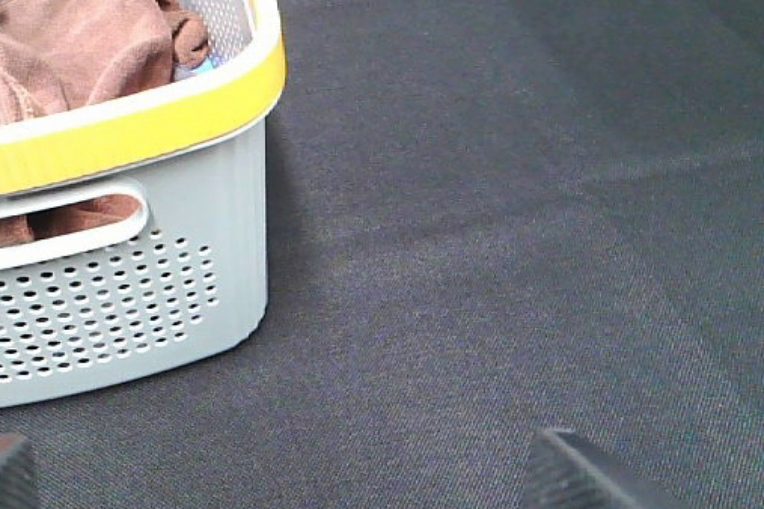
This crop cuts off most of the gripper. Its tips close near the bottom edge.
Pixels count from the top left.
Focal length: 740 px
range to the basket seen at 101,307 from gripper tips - 0.261 metres
